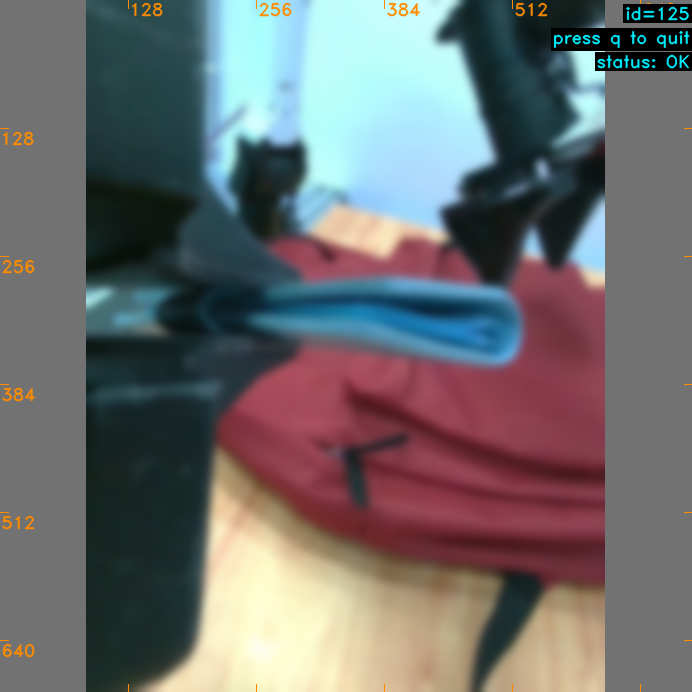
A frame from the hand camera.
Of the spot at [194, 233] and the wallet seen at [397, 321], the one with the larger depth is the wallet seen at [397, 321].
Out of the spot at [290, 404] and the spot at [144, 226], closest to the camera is the spot at [144, 226].
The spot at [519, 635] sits 29 centimetres from the camera.
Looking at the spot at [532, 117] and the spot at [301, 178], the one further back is the spot at [301, 178].
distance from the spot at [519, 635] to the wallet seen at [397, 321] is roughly 27 centimetres
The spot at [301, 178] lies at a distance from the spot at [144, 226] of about 58 centimetres.
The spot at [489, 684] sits 27 centimetres from the camera.
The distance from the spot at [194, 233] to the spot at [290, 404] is 28 centimetres.
